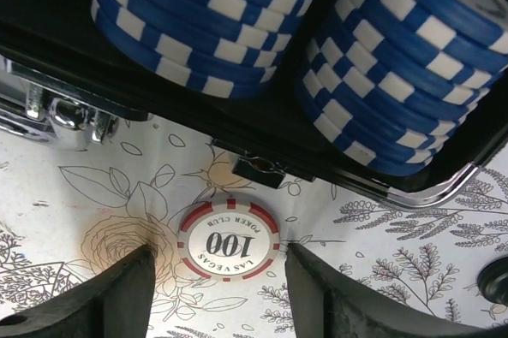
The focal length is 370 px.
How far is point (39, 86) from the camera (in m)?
0.08
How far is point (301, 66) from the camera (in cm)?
8.0
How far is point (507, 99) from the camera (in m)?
0.08
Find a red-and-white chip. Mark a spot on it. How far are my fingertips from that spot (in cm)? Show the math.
Where the fingertips would meet: pixel (219, 250), depth ≈ 14.9 cm
Red-and-white chip: pixel (230, 228), depth ≈ 14.4 cm
Ahead = object depth - fingertip depth = 14.4 - 14.9 = -0.5 cm
Right of the fingertips ≈ 0.4 cm
Down from the fingertips ≈ -0.9 cm
Straight-line distance = √(ahead² + right² + down²) = √((-0.5)² + 0.4² + (-0.9)²) = 1.1 cm
